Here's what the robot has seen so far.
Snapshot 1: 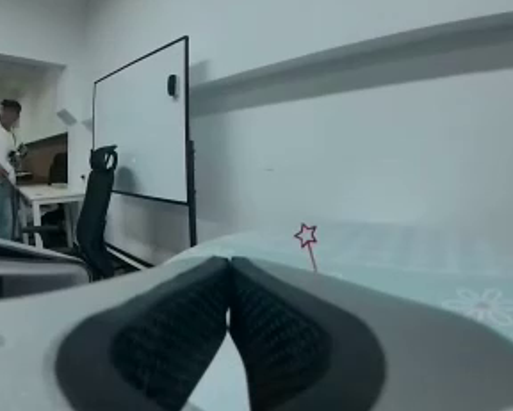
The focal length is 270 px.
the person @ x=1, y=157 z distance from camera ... 1.81 m
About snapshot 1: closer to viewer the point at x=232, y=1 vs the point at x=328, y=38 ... the point at x=328, y=38
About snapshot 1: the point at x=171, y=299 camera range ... 0.09 m
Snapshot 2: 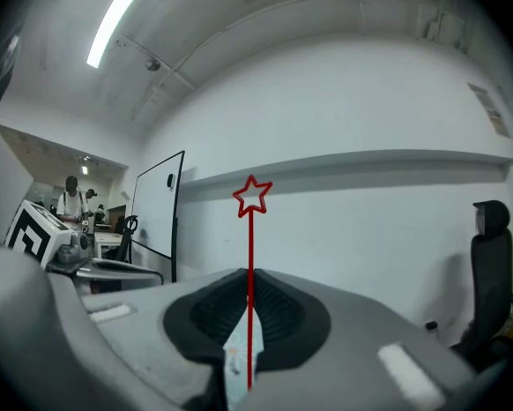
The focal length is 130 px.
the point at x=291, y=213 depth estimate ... 0.84 m
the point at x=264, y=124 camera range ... 0.85 m
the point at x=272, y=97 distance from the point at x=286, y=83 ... 0.18 m
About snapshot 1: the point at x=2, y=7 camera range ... 1.56 m
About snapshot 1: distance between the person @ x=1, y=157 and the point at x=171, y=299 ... 2.86 m
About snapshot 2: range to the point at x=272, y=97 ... 0.86 m
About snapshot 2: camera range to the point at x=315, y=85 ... 0.72 m
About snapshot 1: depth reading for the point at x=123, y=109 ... 1.58 m
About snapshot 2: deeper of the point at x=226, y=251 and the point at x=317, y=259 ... the point at x=226, y=251
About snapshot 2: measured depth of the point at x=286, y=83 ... 0.83 m
